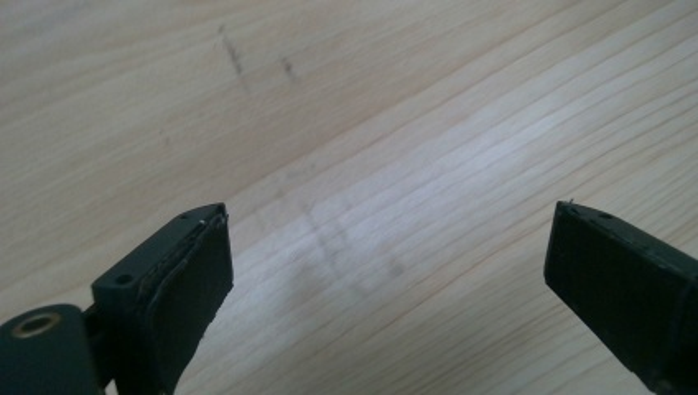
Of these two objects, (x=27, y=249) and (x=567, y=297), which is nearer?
(x=567, y=297)

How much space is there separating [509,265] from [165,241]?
11.5 centimetres

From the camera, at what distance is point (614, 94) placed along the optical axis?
147mm

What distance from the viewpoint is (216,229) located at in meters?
0.083

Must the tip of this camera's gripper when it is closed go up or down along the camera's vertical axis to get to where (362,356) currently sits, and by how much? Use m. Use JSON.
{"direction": "down", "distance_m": 0.050}

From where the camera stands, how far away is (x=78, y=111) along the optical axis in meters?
0.165

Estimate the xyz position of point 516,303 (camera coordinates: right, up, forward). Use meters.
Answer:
(0.060, -0.038, 0.129)

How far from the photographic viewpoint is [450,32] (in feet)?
0.529

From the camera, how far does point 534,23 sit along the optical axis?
159mm

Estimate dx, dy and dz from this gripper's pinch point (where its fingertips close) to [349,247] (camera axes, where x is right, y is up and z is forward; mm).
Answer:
(-9, -12, 25)

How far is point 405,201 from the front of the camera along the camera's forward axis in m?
0.142

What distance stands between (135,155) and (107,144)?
16 millimetres

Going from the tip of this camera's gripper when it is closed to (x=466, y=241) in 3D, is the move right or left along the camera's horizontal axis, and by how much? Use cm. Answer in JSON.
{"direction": "right", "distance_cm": 3.5}

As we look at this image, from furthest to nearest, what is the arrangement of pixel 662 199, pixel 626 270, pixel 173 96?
1. pixel 173 96
2. pixel 662 199
3. pixel 626 270

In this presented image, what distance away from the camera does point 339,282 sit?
5.34 inches

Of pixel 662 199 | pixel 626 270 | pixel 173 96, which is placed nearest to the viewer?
pixel 626 270

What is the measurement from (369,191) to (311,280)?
0.041 meters

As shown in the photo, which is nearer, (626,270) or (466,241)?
(626,270)

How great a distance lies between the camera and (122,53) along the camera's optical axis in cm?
17.2

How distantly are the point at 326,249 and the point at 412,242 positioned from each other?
33 mm

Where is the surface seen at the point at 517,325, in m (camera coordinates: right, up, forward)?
(0.060, -0.045, 0.127)

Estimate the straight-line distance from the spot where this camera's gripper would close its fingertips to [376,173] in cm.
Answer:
3.7

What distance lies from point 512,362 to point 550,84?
11.3cm

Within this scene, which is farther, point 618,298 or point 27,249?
point 27,249

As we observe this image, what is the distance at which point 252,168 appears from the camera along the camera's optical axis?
0.151 meters

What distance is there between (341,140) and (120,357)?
0.110 meters

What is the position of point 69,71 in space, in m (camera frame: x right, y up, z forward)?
(-0.135, 0.061, 0.172)
